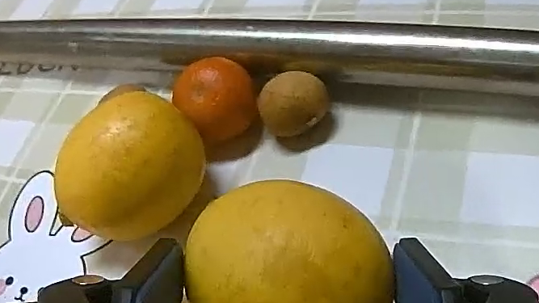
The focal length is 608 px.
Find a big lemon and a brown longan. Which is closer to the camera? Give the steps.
Big lemon: at (290, 281), depth ≈ 12.3 cm
Brown longan: at (292, 103), depth ≈ 25.1 cm
Depths: 12.3 < 25.1
Answer: big lemon
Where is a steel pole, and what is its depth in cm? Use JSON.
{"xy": [398, 44], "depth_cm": 24.7}
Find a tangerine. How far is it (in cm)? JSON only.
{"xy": [213, 97], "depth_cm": 25.5}
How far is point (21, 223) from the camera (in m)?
0.273
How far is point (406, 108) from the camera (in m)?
0.257
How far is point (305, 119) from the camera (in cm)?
25.2
